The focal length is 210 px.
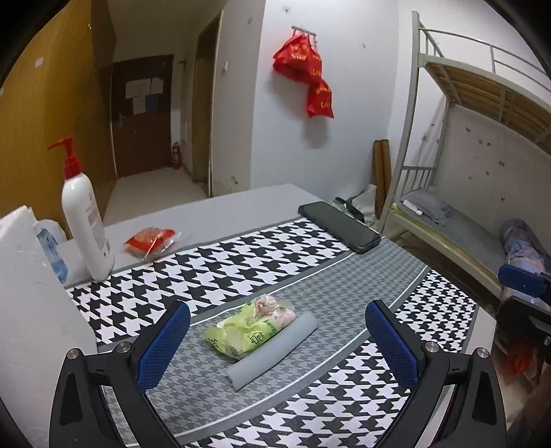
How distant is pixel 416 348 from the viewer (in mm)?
63

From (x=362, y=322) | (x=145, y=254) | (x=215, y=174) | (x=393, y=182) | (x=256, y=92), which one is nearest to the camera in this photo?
(x=362, y=322)

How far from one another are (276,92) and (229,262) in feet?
4.004

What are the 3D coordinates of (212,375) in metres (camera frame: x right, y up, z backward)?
(-0.059, -0.123, -0.158)

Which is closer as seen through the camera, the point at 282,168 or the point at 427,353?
the point at 427,353

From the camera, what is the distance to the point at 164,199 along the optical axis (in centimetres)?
215.9

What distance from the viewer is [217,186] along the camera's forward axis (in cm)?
190.9

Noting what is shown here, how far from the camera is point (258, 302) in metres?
0.203

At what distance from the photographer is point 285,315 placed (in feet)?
0.641

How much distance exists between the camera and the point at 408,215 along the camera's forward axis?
1.163m

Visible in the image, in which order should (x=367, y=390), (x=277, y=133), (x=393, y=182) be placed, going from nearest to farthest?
(x=367, y=390)
(x=393, y=182)
(x=277, y=133)

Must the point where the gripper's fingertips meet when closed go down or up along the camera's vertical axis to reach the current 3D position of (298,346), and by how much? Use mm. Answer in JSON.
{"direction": "down", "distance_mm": 72}

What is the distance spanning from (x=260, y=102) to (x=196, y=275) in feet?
3.867

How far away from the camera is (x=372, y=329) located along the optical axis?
0.098 m

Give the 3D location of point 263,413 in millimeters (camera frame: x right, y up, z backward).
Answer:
(-11, -144, -133)

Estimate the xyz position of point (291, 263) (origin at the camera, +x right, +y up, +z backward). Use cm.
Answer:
(2.0, -3.3, -30.1)

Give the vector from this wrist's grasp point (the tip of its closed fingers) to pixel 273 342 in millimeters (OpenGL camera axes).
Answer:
(-3, -58, -48)

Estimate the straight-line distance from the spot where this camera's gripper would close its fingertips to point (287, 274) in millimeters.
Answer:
152

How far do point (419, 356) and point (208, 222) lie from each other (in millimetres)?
370

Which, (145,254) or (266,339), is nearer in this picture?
(266,339)

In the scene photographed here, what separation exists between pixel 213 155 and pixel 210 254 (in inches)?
70.44

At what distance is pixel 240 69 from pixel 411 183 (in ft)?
4.885

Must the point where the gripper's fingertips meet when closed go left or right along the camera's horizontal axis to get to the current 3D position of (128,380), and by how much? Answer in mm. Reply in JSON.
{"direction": "left", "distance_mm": 50}

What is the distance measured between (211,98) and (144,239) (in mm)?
1877

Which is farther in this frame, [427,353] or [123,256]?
[123,256]

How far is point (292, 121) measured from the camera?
125.0cm

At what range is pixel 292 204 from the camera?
461 mm
